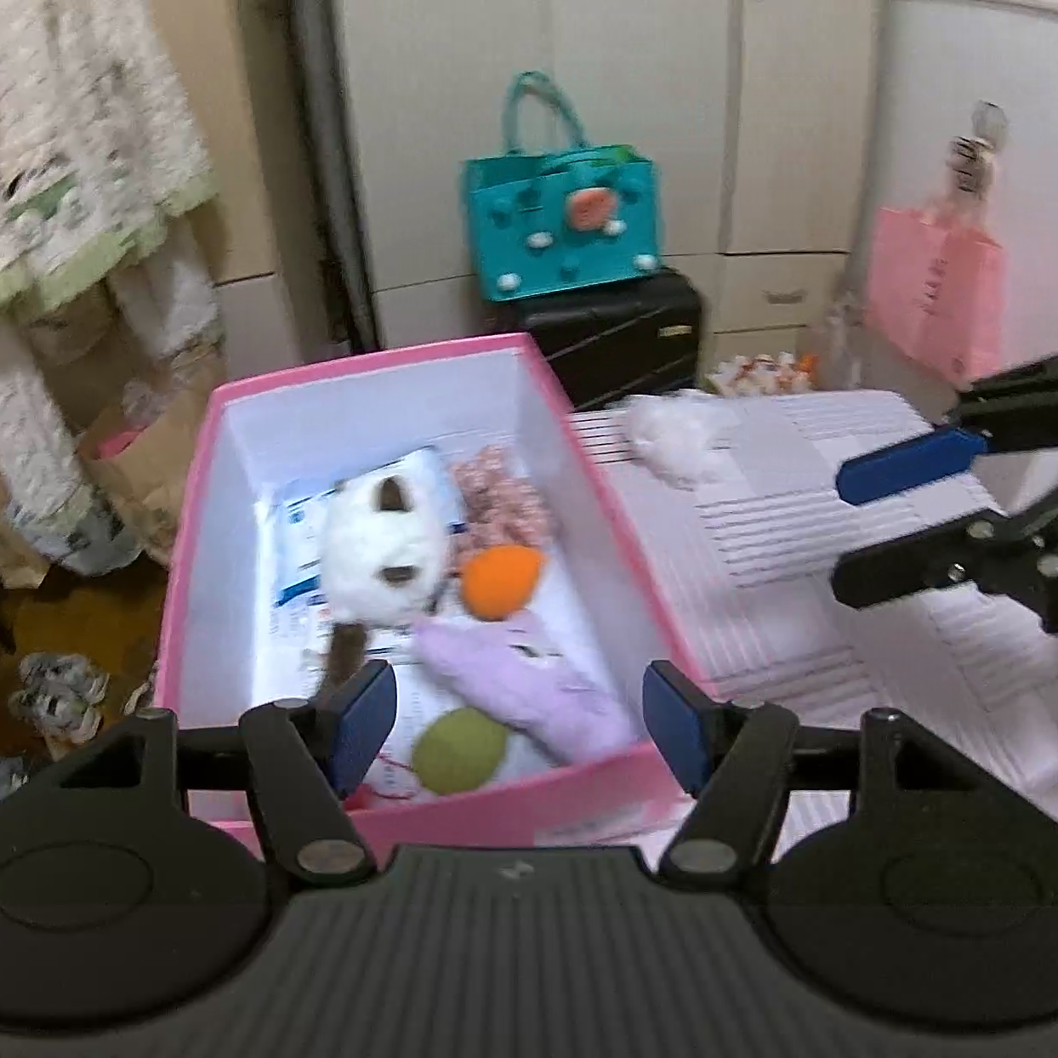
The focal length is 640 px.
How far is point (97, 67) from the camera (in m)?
0.581
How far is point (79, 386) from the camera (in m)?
1.095
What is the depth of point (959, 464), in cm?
17.9
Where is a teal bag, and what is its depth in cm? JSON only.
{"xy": [560, 226], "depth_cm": 87.4}
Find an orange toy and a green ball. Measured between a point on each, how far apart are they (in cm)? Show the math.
Orange toy: pixel (501, 579), depth ≈ 34.4 cm
Green ball: pixel (459, 749), depth ≈ 27.3 cm
Gap across the image ≈ 7.4 cm
Depth gap = 34.4 − 27.3 = 7.1 cm
Distance = √(gap across the image² + depth gap²) = √(7.4² + 7.1²) = 10.3 cm
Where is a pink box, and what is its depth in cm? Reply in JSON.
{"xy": [595, 485], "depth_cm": 29.6}
